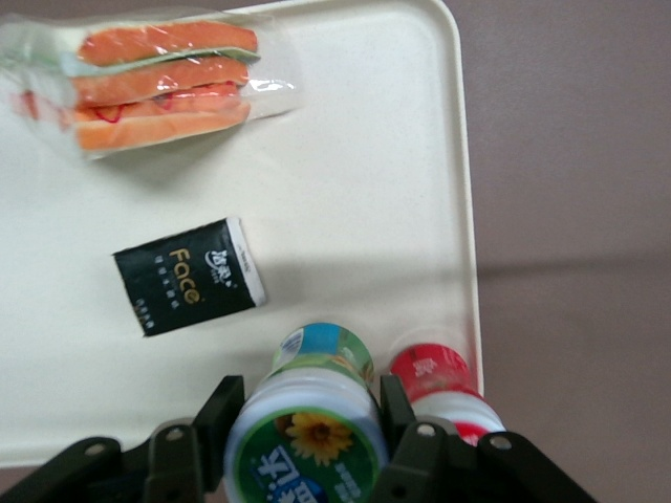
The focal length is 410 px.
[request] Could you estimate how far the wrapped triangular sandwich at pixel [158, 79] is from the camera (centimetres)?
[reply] 17.1 centimetres
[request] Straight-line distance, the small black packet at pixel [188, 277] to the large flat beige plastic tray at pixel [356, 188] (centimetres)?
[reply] 11.2 centimetres
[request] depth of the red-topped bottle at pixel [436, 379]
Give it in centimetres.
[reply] 21.4 centimetres
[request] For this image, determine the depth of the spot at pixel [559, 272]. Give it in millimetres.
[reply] 246 millimetres
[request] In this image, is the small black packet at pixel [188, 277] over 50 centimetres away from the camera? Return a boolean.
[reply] False
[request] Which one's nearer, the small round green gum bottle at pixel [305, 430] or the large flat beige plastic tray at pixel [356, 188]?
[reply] The small round green gum bottle
